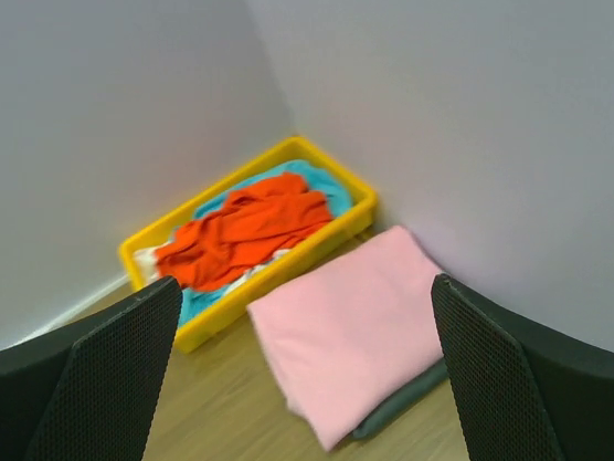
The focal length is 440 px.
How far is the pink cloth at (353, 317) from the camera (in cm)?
57.8
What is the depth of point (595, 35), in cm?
24.7
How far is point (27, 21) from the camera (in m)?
0.505
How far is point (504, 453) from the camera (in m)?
0.092
